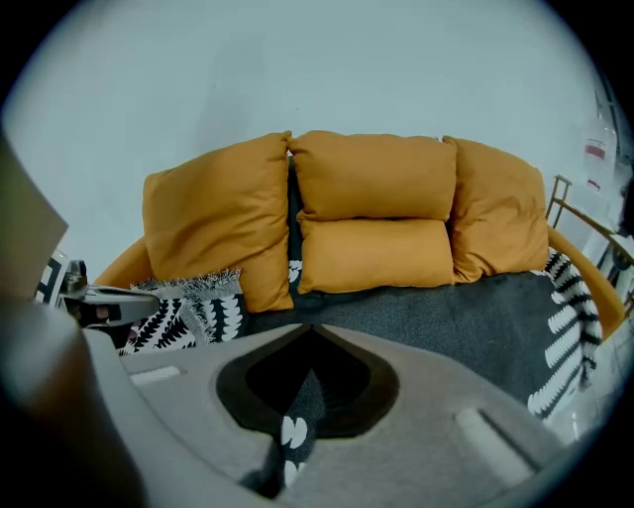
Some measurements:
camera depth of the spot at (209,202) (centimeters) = 24
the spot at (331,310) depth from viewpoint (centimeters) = 26
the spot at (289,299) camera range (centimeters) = 30
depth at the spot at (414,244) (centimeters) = 28
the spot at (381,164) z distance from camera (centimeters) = 23
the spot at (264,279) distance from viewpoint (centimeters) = 28
